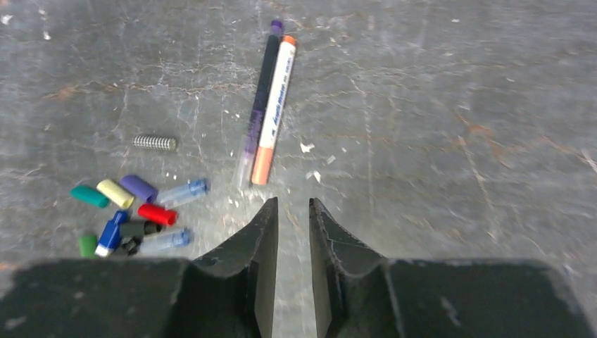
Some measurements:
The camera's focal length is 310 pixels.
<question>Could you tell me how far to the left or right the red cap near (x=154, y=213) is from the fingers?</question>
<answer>left 12.0 centimetres</answer>
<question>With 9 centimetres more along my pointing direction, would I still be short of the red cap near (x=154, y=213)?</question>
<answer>no</answer>
